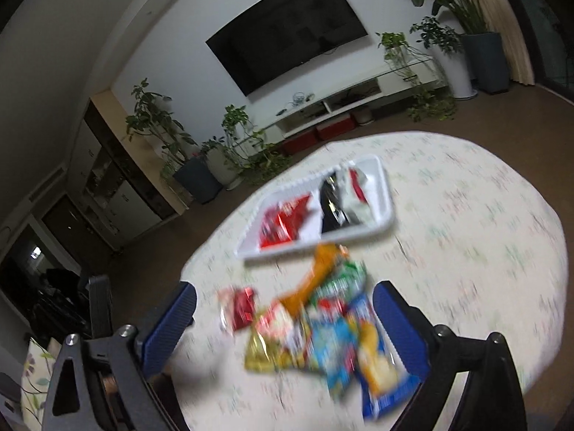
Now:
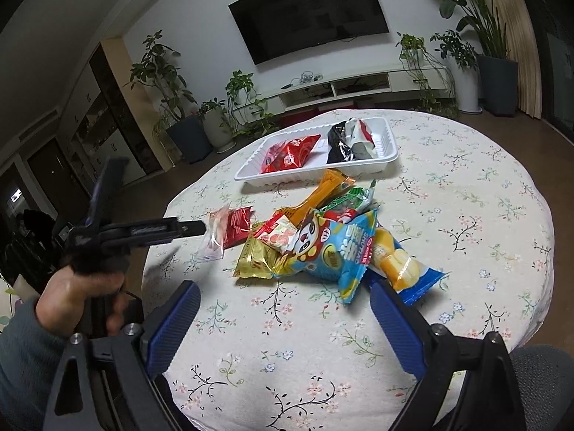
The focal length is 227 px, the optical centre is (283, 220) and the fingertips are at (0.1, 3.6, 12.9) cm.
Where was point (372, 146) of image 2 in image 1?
[363, 205]
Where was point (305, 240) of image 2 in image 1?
[298, 345]
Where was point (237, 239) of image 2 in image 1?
[244, 324]
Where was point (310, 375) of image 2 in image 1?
out of view
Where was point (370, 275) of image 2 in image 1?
[357, 375]
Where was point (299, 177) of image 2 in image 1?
[295, 250]
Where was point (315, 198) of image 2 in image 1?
[308, 286]
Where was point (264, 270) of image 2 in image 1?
[268, 363]
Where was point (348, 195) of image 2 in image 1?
[341, 278]
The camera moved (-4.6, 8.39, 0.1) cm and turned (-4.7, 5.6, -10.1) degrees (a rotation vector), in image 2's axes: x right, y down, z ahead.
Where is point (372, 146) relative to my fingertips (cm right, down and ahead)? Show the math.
Match in image 1: (363, 205)
Lens distortion: too large to triangulate
Estimated depth ~ 30.8 cm
Right of the camera ~ 13.2 cm
Down from the camera ~ -11.1 cm
Offset = (right, down, depth) - fingertips = (13.2, -11.1, 30.8) - (0.1, 3.6, 12.9) = (13.1, -14.7, 17.9) cm
If I closed now, would that point be between the fingertips? no
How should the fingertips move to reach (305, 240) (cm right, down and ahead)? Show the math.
Match in image 1: (298, 345)
Lens distortion: too large to triangulate
Estimated depth ~ 20.7 cm
Right of the camera = (x - centre x) * depth / focal length = (305 - 283) * 20.7 / 227 = 2.0 cm
Down from the camera = (y - centre y) * depth / focal length = (240 - 220) * 20.7 / 227 = 1.8 cm
Offset = (right, down, depth) - fingertips = (2.0, 1.8, 20.7) - (0.1, 3.6, 12.9) = (1.9, -1.8, 7.8) cm
If I closed now, would that point be between the fingertips? no
